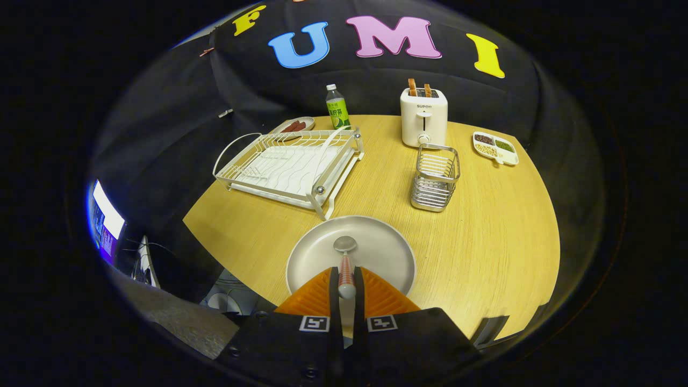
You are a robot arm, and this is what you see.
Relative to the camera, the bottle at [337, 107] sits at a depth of 47.0 centimeters.
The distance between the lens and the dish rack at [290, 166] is 46.6 centimeters.
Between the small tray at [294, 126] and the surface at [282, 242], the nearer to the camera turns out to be the surface at [282, 242].
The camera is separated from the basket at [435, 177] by 23.3 centimeters.
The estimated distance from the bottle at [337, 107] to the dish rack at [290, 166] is 25.4 centimeters.
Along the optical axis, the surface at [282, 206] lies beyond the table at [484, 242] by 15.3 centimeters.
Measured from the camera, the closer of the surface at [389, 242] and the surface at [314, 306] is the surface at [314, 306].
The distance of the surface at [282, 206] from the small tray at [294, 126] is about 46.7 centimeters.
